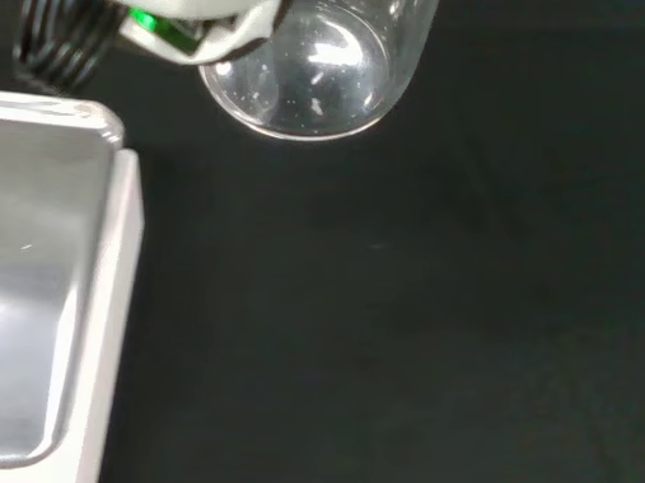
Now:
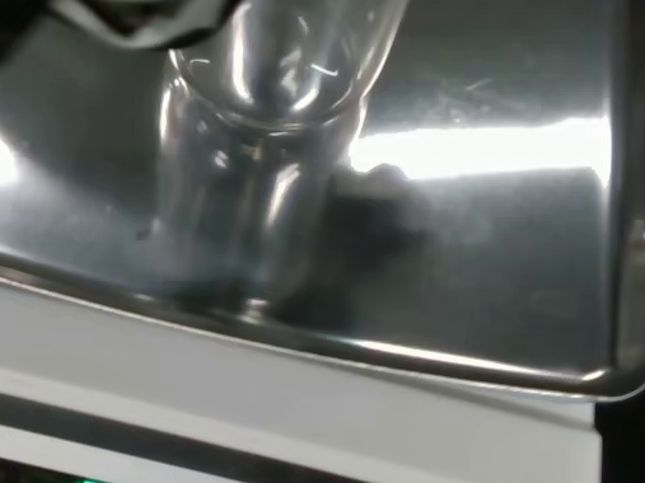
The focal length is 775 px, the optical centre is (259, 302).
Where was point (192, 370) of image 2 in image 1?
out of view
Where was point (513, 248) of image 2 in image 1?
out of view
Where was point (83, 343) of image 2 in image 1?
out of view
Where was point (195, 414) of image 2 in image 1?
out of view
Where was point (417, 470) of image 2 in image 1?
out of view
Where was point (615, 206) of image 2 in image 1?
[67, 339]
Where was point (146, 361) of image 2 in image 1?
out of view
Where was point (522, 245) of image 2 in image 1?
out of view
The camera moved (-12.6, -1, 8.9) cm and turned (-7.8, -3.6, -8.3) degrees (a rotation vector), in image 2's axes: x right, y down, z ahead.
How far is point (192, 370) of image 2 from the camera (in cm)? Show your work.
Same point in image 1: out of view, so can't triangulate
Depth by eye ~ 16.4 cm
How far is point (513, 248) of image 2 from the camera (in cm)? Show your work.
Same point in image 1: out of view, so can't triangulate
Depth by eye ~ 16.9 cm
